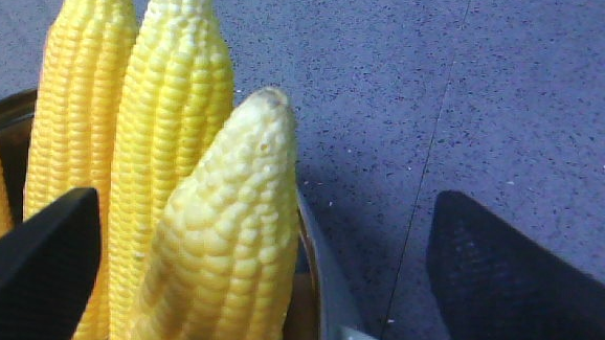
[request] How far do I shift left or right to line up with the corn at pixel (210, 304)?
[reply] Maybe 0.015 meters to the left.
